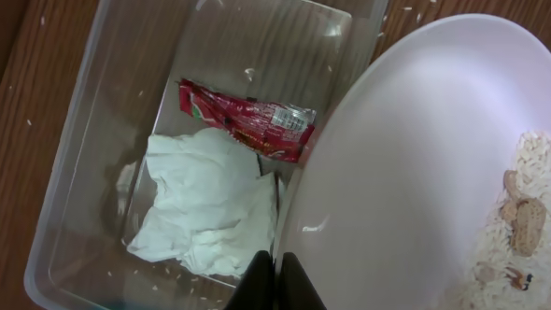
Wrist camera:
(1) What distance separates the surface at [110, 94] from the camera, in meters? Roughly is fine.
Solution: 0.31 m
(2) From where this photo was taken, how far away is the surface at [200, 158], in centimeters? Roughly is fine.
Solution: 29 cm
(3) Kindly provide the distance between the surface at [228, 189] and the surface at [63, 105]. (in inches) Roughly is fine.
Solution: 8 in
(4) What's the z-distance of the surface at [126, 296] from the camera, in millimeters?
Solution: 313 mm
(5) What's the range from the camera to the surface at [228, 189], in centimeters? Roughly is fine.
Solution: 29 cm
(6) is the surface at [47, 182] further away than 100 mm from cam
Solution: Yes
